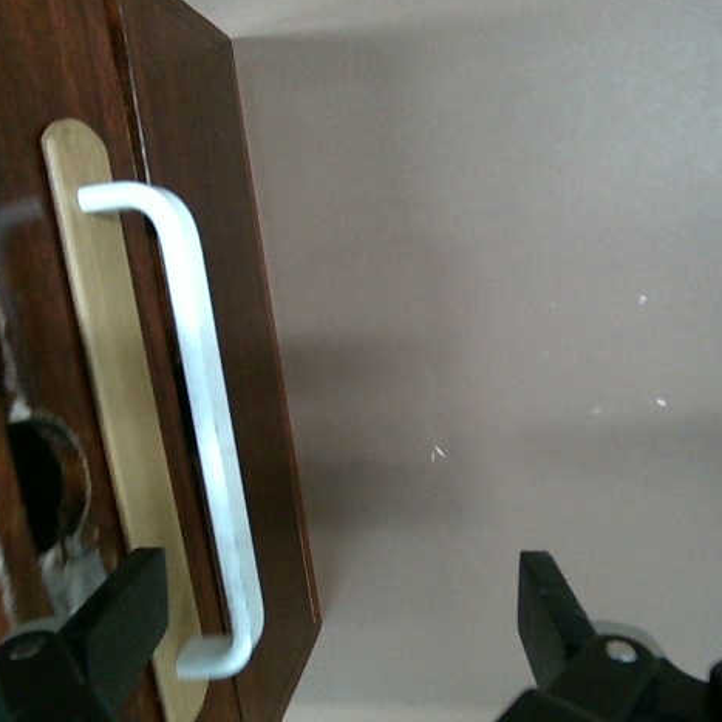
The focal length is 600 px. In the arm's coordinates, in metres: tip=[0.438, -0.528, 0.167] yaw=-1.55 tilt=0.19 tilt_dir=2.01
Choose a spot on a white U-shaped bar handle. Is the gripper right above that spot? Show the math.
White U-shaped bar handle: at (212, 659)
Where the gripper would land: (418, 415)
Gap right in the image ≈ -0.052 m
Gap up in the image ≈ -0.044 m
Image right, in the arm's axes = (cos(yaw), sin(yaw)) = (cos(-1.55), sin(-1.55)) = (0.021, -1.000)
Image up, in the arm's axes = (-sin(yaw), cos(yaw)) = (1.000, 0.021)
Move = gap right * image right + gap up * image up = -0.052 * (0.021, -1.000) + (-0.044) * (1.000, 0.021) = (-0.045, 0.051) m
Target = tip + move = (0.438, -0.528) + (-0.045, 0.051) = (0.393, -0.477) m
Distance to move = sqrt((-0.045)^2 + 0.051^2) = 0.068 m
Lined up (within 0.02 m)? 0.068 >= 0.02, so no
